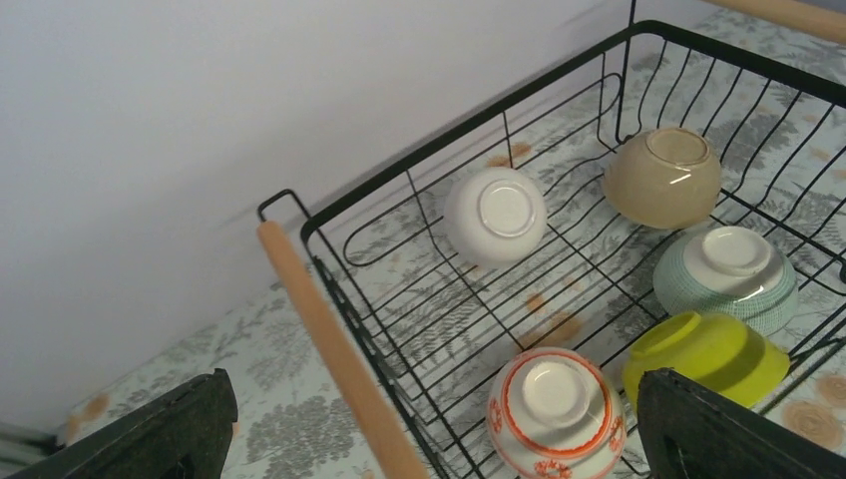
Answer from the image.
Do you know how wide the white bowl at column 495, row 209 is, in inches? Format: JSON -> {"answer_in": 4.2}
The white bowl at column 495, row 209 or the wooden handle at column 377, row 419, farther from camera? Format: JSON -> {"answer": "white bowl"}
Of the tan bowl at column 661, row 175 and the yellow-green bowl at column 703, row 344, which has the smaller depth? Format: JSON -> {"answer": "yellow-green bowl"}
